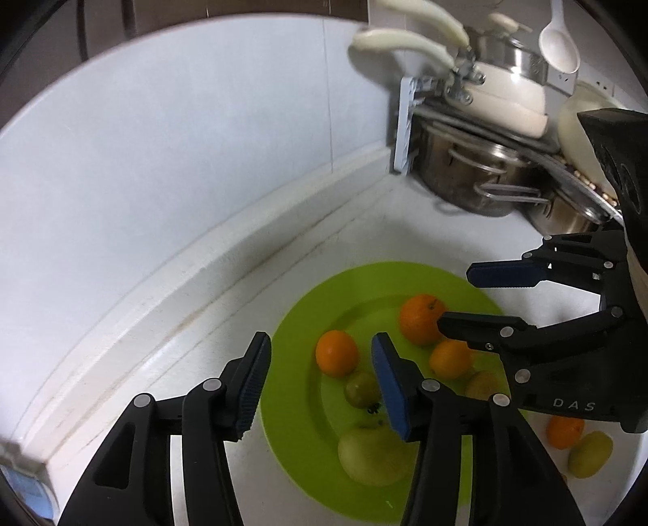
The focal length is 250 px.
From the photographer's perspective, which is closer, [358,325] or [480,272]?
[480,272]

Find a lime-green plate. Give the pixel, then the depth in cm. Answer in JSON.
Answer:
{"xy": [299, 319], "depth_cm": 19.8}

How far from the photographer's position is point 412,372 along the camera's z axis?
3.35 inches

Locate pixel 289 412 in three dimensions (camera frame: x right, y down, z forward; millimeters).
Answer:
(-22, 96, 153)

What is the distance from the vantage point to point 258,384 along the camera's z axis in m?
0.093

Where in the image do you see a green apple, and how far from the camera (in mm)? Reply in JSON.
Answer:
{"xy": [373, 454], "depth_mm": 105}

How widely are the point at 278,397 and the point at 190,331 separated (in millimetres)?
117

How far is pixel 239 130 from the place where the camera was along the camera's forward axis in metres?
0.178

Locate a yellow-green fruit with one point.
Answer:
(589, 454)

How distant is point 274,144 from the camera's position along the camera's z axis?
214mm

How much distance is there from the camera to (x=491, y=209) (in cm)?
29.1

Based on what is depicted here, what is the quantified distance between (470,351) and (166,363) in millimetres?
264

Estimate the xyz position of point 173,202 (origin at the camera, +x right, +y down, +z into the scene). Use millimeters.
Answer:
(-119, -58, 169)

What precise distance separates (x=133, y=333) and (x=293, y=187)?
0.223 metres

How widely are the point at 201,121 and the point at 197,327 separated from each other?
7.31 inches

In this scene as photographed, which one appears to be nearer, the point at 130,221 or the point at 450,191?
the point at 130,221

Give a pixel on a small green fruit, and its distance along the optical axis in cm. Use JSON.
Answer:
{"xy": [361, 389], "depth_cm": 15.1}

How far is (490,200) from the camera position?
0.278 m

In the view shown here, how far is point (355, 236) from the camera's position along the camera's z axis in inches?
11.26

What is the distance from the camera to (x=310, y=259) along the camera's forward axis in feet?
0.876

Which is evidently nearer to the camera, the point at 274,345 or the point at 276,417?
the point at 276,417
